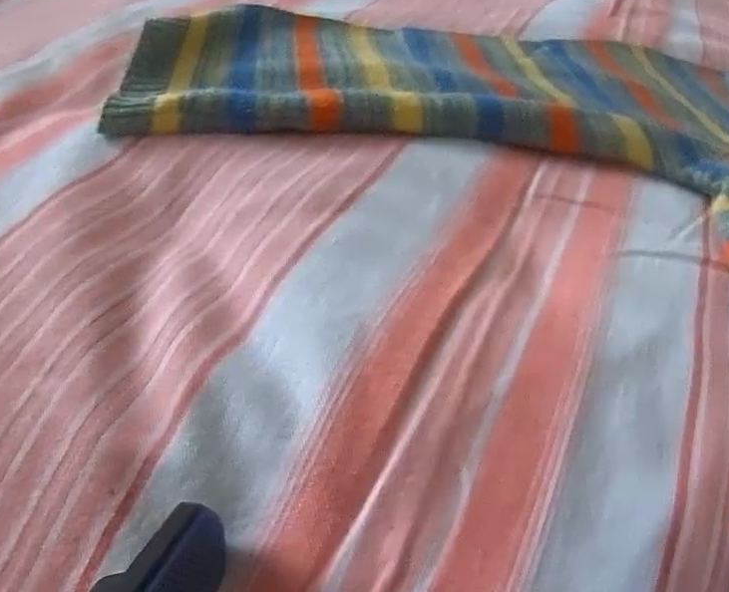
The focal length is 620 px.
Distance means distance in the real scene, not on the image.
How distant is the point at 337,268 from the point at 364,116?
74 millimetres

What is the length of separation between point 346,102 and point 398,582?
162 millimetres

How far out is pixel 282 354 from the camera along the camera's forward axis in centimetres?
14.6

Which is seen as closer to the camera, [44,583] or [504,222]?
[44,583]

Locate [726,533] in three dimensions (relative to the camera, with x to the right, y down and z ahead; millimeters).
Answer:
(80, 53, 114)

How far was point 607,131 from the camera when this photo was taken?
218 millimetres

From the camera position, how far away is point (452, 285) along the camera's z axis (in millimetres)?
165

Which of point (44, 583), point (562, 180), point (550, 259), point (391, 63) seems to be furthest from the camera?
point (391, 63)

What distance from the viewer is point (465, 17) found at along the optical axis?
12.52 inches

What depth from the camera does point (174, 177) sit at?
0.627 ft

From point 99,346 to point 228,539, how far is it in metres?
0.060

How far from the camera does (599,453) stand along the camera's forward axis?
0.130 meters

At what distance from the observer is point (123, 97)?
0.211 metres

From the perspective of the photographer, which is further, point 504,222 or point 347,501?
point 504,222

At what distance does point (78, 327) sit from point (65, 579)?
2.53 inches

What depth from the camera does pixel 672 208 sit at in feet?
0.658

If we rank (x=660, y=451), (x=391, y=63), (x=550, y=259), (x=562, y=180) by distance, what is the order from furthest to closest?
(x=391, y=63) > (x=562, y=180) > (x=550, y=259) > (x=660, y=451)

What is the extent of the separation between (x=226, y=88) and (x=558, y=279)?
5.83 inches

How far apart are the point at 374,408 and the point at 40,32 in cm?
28.0

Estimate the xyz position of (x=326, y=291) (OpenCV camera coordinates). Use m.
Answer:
(-0.010, -0.001, 0.161)

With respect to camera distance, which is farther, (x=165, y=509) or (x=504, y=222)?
(x=504, y=222)

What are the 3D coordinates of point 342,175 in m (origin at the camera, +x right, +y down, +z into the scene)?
(-0.008, -0.039, 0.197)

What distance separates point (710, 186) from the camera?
0.670ft
